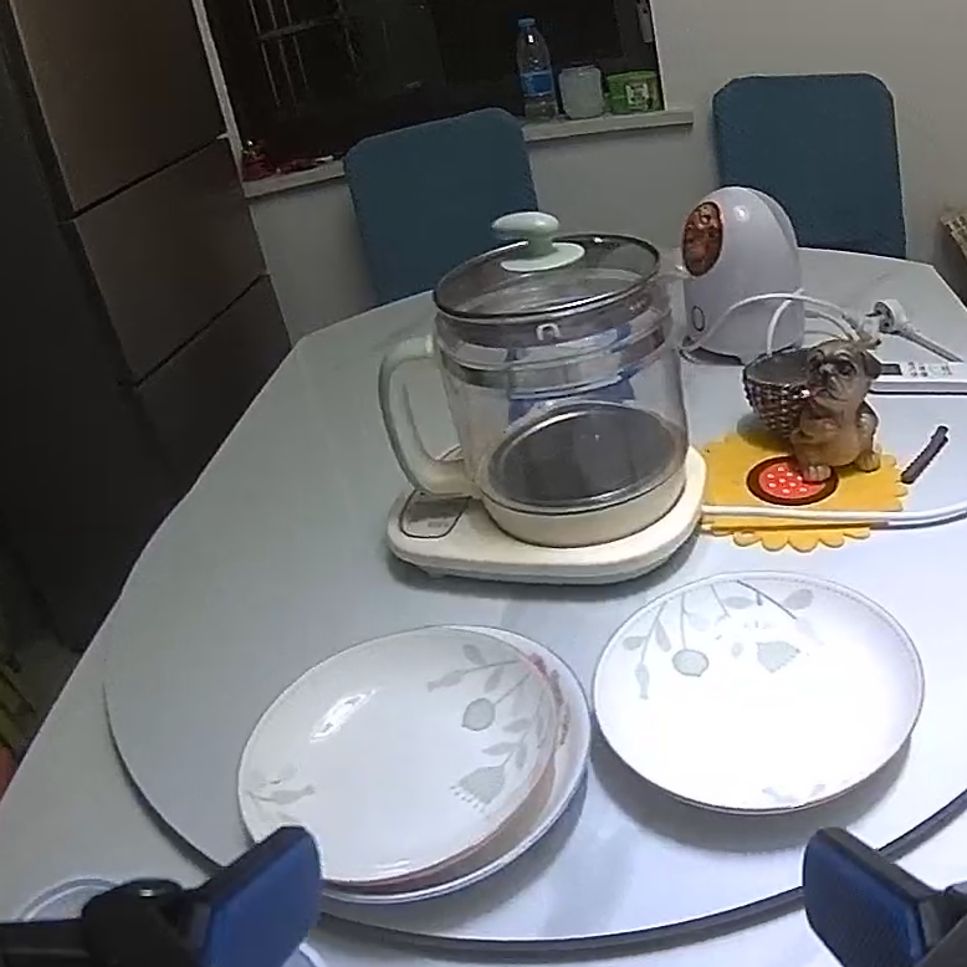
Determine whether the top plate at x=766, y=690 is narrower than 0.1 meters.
No
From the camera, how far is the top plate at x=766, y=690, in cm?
It's roughly 52.7 centimeters from the lens.
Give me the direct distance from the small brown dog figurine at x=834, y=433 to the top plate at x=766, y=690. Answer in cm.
approx 23.6 centimeters
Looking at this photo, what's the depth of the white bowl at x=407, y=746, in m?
It's about 0.516 meters away.
